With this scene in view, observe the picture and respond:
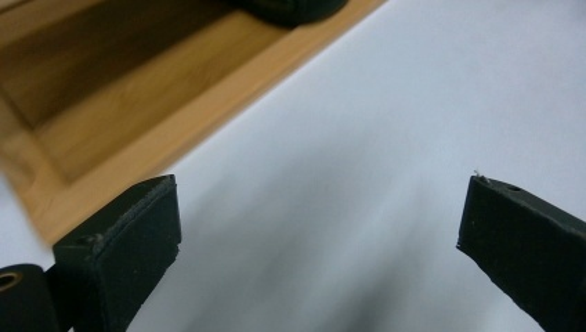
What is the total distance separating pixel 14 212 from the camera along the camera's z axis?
150mm

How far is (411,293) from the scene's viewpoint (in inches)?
5.00

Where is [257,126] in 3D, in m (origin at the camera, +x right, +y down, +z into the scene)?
(-0.020, -0.023, 0.172)

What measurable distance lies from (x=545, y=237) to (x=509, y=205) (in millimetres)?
10

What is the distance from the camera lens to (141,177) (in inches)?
5.90

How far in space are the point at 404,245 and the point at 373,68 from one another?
114 millimetres

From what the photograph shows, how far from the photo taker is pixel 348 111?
17.6 centimetres

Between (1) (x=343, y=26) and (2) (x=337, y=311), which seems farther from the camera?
(1) (x=343, y=26)

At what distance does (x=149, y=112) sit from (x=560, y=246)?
0.18 meters

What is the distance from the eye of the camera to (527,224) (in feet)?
0.23

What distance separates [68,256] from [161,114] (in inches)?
5.11

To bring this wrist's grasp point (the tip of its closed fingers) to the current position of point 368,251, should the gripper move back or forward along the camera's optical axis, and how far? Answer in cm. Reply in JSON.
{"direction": "forward", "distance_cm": 2.3}

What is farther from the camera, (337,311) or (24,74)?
(24,74)

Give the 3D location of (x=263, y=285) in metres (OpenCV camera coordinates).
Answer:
(-0.013, 0.052, 0.131)

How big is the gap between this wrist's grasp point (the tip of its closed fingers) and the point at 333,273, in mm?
45

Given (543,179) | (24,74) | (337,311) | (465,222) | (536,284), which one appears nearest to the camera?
(536,284)

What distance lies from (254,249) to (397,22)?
0.610ft

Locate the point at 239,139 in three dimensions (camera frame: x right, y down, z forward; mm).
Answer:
(-30, -15, 168)

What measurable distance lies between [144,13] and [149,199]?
0.21m

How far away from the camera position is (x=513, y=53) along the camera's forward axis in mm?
196

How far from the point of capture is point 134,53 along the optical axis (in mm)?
200

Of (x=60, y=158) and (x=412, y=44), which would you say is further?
(x=412, y=44)

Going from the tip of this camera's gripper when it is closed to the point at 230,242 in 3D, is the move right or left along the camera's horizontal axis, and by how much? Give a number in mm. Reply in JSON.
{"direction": "left", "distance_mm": 39}

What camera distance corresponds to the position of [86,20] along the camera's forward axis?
22.1 cm

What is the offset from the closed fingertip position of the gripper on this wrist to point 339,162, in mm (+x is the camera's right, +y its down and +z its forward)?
(15, -9, 45)

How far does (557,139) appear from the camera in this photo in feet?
0.53

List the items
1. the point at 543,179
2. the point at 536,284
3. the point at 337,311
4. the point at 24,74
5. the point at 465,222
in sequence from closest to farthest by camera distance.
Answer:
the point at 536,284
the point at 465,222
the point at 337,311
the point at 543,179
the point at 24,74
